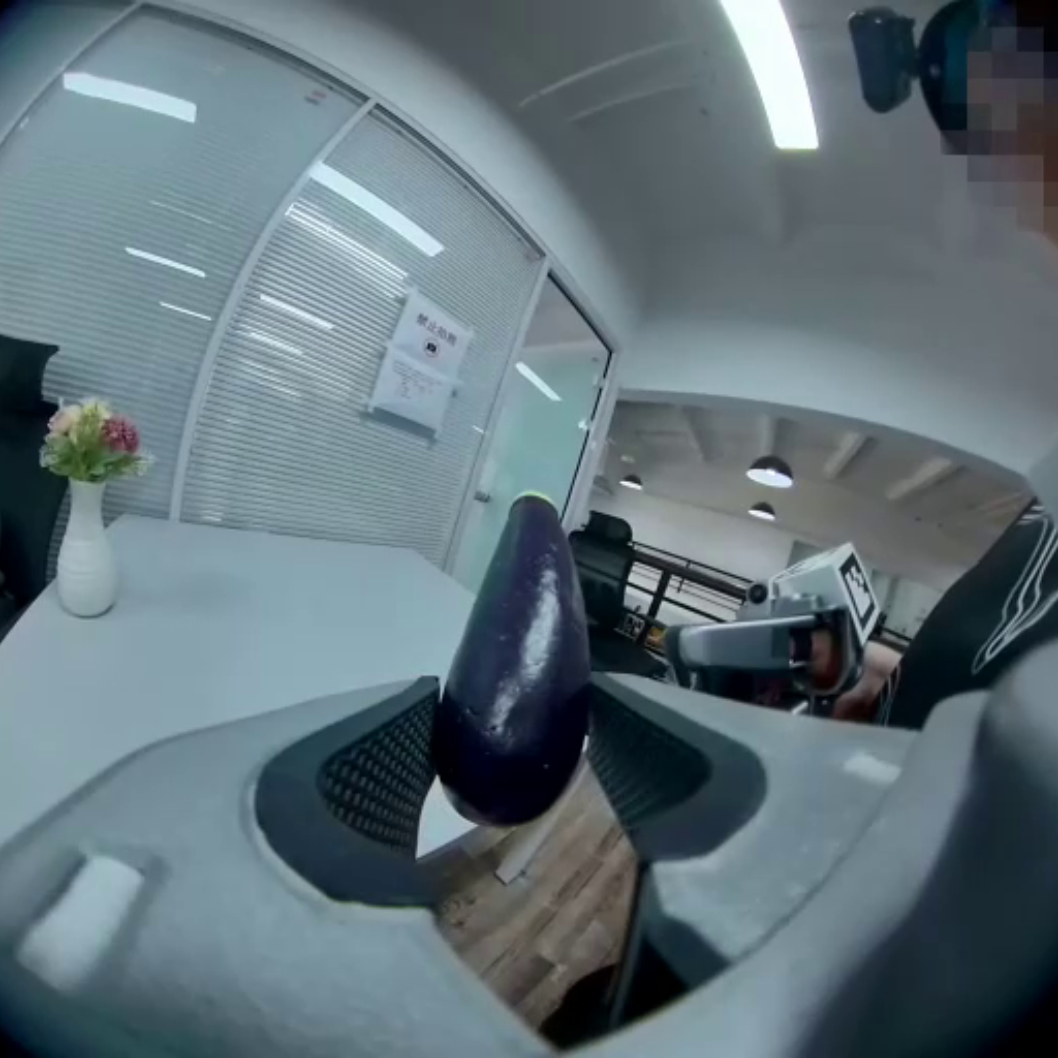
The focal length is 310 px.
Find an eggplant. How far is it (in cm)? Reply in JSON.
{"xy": [513, 707], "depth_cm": 8.4}
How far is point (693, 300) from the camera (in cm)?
202.6
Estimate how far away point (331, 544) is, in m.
0.983
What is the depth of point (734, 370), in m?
1.780
